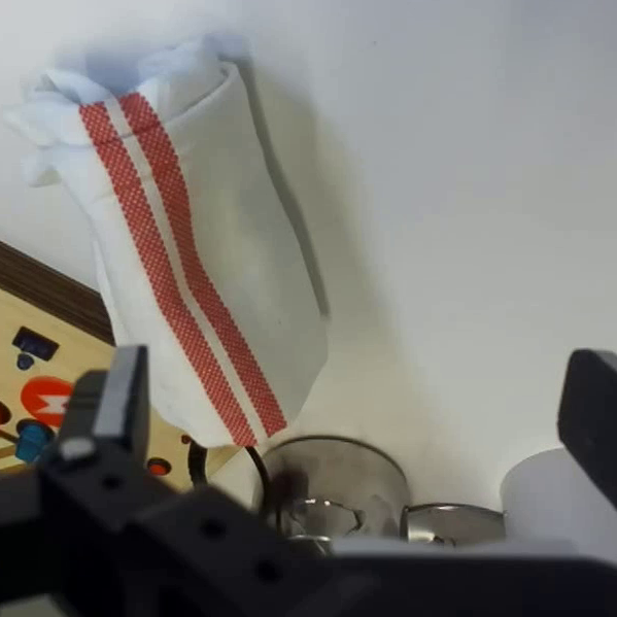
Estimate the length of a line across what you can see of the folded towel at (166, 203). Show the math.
Actual size: about 17.6 cm
Edges: (117, 53), (247, 446)
Size in pixels = sqrt((247 - 117)^2 + (446 - 53)^2) = 414 px
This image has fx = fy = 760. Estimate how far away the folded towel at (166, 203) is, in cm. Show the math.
Depth = focal length * actual size / size in pixels = 760 * 17.6 / 414 = 32.3 cm
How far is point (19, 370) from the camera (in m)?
0.42
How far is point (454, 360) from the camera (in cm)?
39.5
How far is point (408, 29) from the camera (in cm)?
28.5
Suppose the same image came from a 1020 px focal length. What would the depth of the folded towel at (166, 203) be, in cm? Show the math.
Depth = focal length * actual size / size in pixels = 1020 * 17.6 / 414 = 43.4 cm
